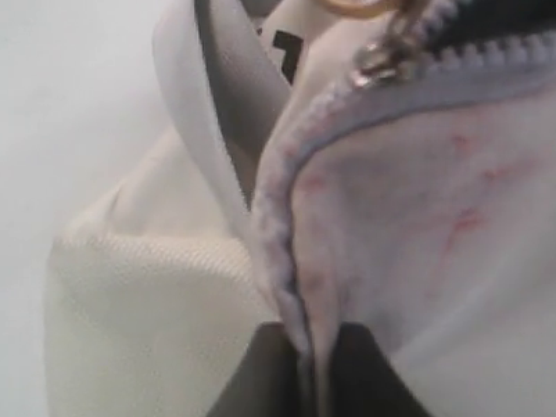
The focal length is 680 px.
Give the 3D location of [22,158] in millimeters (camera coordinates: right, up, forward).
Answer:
(-93, 18, 253)

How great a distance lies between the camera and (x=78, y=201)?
0.247 m

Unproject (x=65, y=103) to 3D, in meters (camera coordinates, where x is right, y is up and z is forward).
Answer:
(-0.078, 0.039, 0.256)

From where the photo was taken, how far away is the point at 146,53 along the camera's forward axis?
257mm

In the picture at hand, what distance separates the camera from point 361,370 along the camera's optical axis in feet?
0.321

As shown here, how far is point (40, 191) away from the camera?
0.819ft

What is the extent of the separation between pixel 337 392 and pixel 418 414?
0.039 ft

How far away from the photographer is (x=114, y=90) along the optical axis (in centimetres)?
25.5

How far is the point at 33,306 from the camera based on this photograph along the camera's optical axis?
9.51 inches

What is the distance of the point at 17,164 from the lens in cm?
25.3

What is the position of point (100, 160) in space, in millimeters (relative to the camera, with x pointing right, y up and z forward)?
(-64, 18, 250)

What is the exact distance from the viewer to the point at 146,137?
250mm

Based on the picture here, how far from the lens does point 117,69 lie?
0.843 feet
